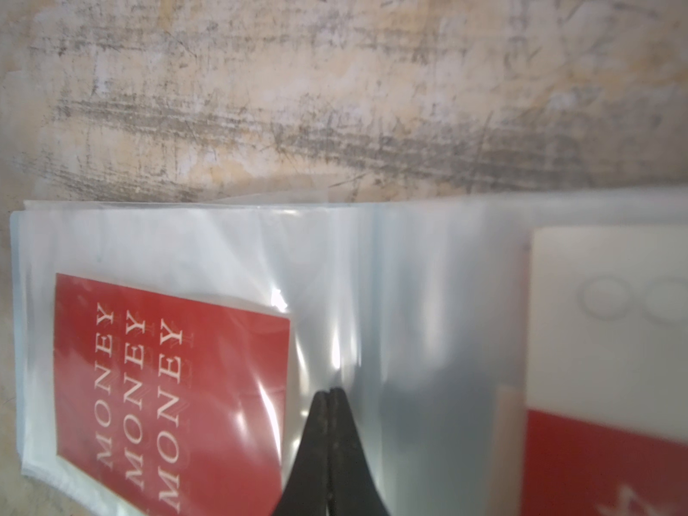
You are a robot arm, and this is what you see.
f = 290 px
[request] Where along the depth axis is point column 197, row 68, counting from the camera?
(A) 6.2 cm (B) 22.7 cm (C) 11.9 cm (D) 43.4 cm
[reply] (C)
[request] how far is point column 418, row 485 from point column 570, row 417 in real life
(A) 1.3 cm (B) 4.6 cm (C) 2.5 cm (D) 0.7 cm
[reply] (B)
[request] Need the closer of point column 194, row 293 and point column 570, row 417 to the camera.
(A) point column 570, row 417 (B) point column 194, row 293
[reply] (A)
[request] I want to know how far point column 257, row 386 is from the camera.
(A) 15.2 cm (B) 10.0 cm
[reply] (B)
